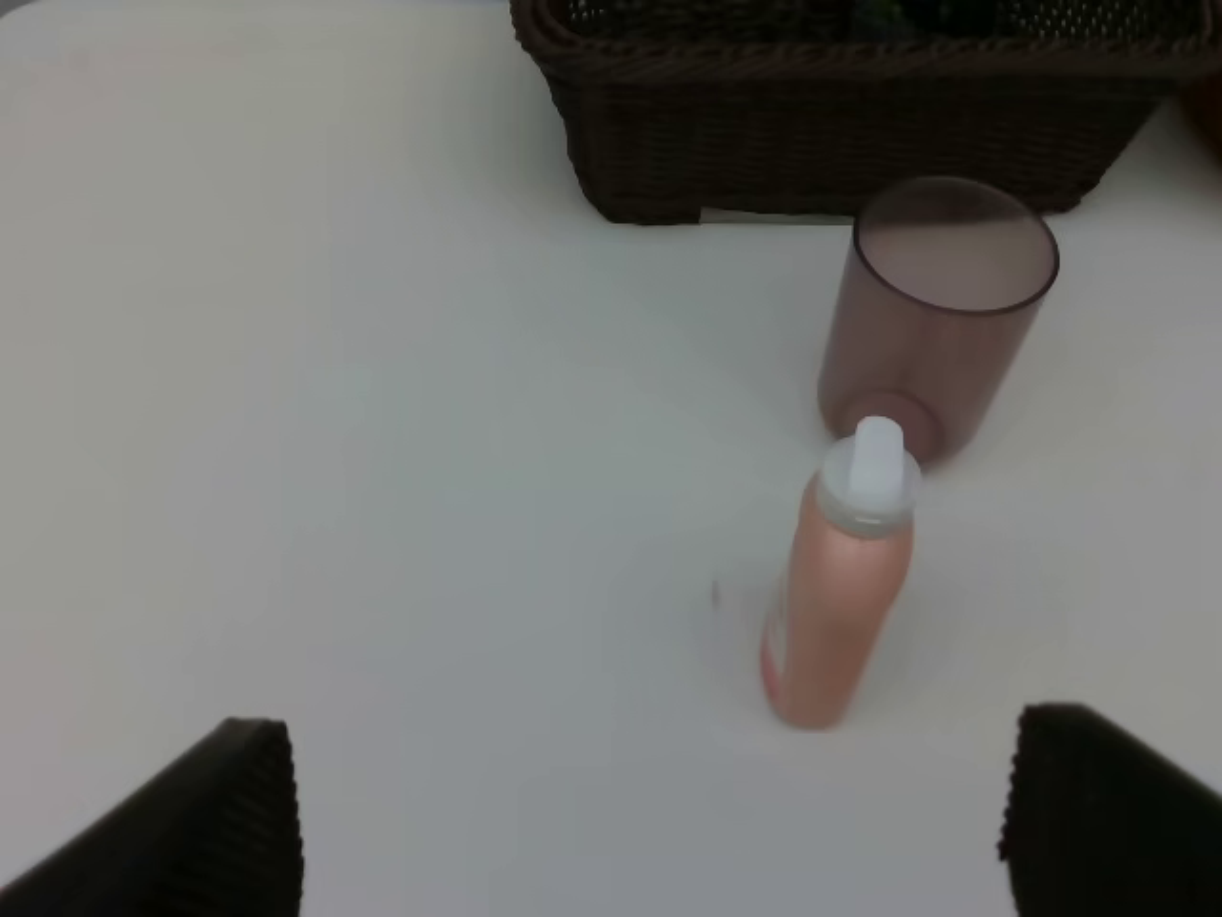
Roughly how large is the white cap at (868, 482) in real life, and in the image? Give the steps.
True size ≈ 3.4 cm
Edges: (865, 534), (874, 416)
Size in pixels = √((874 - 865)² + (534 - 416)²) = 118 px
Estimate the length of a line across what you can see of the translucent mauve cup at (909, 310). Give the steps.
True size ≈ 6.4 cm
Edges: (841, 288), (1021, 347)
Size in pixels = √((1021 - 841)² + (347 - 288)²) = 189 px
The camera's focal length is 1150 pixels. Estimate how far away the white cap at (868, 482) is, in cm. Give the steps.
Depth = focal length · true size / size in pixels = 1150 · 3.4 / 118 = 33.1 cm
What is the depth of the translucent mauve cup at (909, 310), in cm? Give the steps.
Depth = focal length · true size / size in pixels = 1150 · 6.4 / 189 = 38.9 cm
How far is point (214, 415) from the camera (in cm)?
46.5
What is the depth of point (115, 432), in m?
0.46
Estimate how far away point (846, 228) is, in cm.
54.8
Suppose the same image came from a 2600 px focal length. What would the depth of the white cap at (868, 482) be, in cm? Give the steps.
Depth = focal length · true size / size in pixels = 2600 · 3.4 / 118 = 74.9 cm
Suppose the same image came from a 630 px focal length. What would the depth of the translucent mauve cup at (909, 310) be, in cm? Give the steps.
Depth = focal length · true size / size in pixels = 630 · 6.4 / 189 = 21.3 cm
